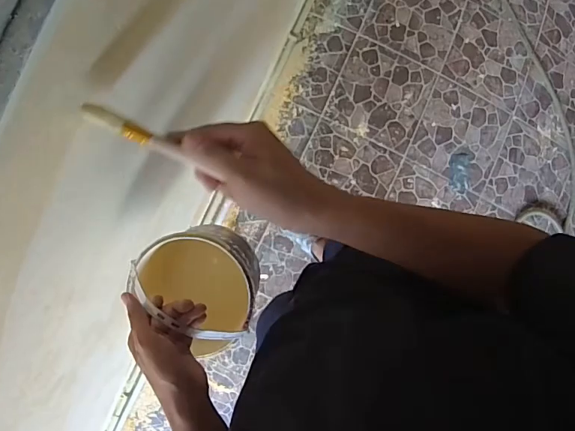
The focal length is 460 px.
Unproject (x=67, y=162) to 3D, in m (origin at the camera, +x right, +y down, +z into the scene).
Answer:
(-0.220, -0.051, 0.424)

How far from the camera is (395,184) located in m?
1.424

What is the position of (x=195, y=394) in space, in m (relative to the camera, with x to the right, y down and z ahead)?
(-0.089, 0.186, 0.443)

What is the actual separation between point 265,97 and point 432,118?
53.1cm

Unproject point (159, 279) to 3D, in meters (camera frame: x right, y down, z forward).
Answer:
(-0.252, 0.129, 0.889)

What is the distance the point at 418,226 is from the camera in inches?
14.82

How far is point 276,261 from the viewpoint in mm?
1461

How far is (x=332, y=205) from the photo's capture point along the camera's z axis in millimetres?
374

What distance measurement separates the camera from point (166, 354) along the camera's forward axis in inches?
17.30

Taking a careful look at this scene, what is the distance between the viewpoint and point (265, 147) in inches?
14.61

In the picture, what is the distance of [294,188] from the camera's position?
0.370 meters

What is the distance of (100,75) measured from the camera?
15.72 inches

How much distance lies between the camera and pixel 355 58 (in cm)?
138.2
